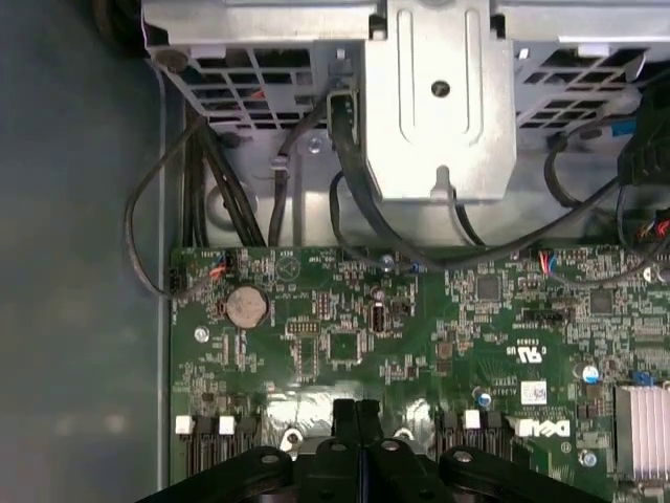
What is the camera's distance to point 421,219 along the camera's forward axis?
226 millimetres

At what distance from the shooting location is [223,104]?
0.186m

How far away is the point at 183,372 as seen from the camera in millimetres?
210

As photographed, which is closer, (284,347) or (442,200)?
(442,200)

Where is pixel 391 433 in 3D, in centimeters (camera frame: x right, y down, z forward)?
(2.9, 8.9, 20.7)

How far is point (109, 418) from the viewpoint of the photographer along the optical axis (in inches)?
6.23

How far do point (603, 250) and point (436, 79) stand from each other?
0.143 meters

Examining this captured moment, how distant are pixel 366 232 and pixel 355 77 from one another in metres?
0.089

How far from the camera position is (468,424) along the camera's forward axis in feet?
0.627

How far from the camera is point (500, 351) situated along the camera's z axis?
0.688ft

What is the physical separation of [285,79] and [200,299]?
4.51 inches

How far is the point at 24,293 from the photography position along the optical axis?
11.4cm

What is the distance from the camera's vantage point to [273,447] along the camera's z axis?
0.111 m

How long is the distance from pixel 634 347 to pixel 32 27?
28.1 cm

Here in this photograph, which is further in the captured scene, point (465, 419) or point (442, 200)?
point (465, 419)

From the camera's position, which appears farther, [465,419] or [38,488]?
[465,419]

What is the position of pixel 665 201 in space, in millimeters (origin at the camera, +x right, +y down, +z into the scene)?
(181, -30, 223)
